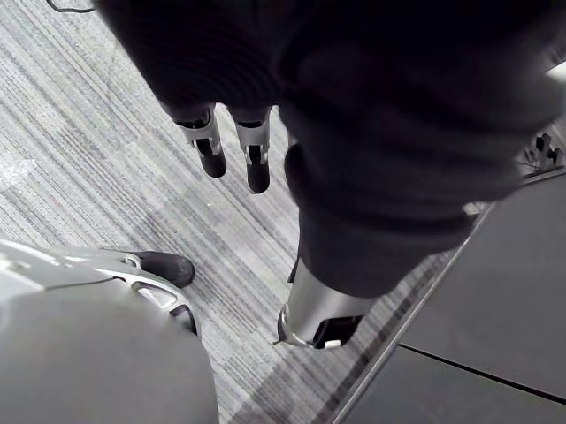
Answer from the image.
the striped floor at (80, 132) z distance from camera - 53.2 cm
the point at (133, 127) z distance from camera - 55.8 cm
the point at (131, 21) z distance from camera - 6.2 cm
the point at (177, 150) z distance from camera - 57.7 cm
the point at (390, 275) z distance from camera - 7.7 cm
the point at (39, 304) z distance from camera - 11.7 cm
